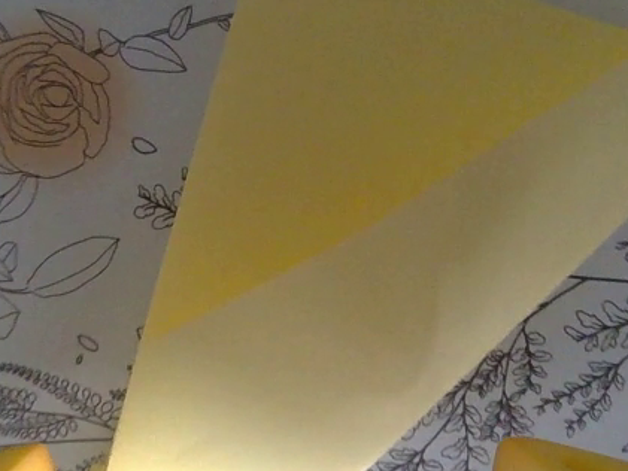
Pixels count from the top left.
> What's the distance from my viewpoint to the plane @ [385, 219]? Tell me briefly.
Maybe 0.107 m.
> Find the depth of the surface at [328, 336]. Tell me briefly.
0.109 m or so.
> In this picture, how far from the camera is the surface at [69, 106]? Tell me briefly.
It's roughly 0.104 m from the lens.
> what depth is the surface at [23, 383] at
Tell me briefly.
The surface at [23, 383] sits about 0.113 m away.
